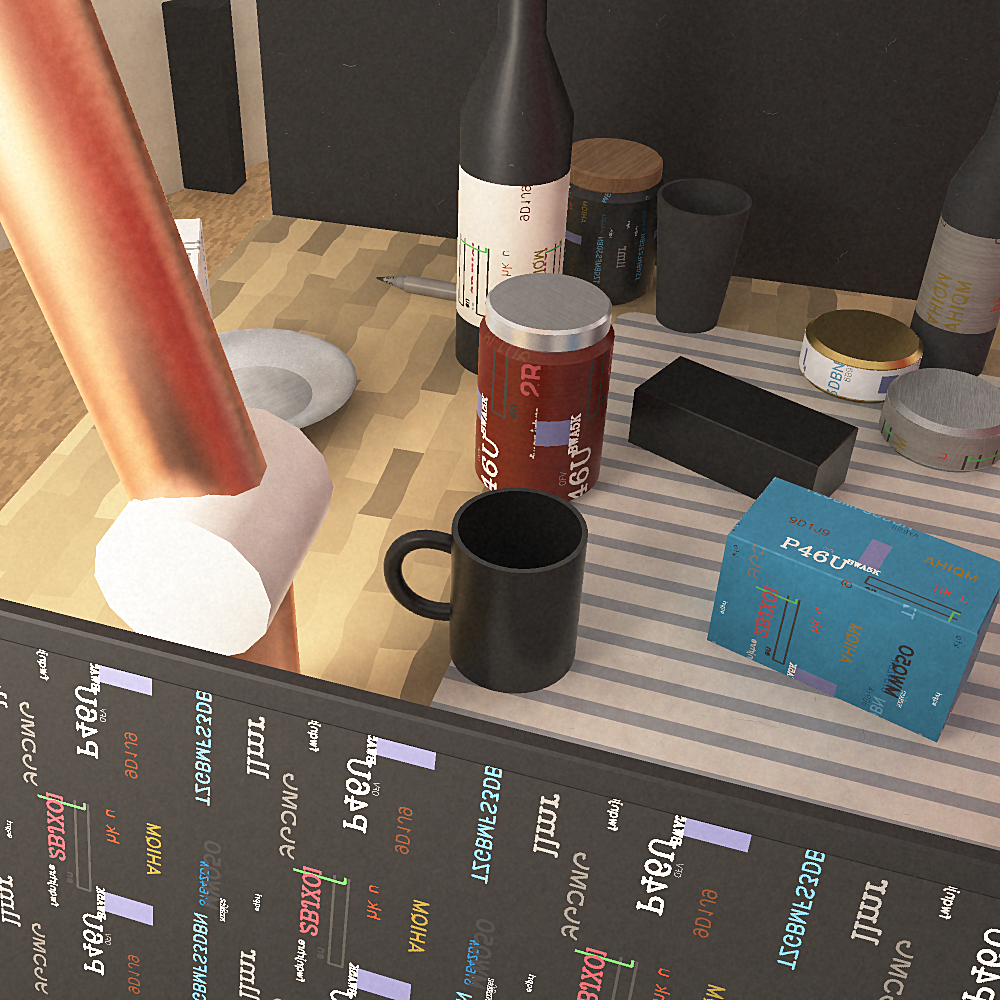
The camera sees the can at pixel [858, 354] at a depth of 34 inches.
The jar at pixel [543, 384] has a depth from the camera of 28 inches.
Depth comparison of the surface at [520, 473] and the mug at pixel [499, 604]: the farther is the surface at [520, 473].
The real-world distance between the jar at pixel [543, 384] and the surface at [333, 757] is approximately 16 inches.
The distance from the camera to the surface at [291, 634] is 21 inches.
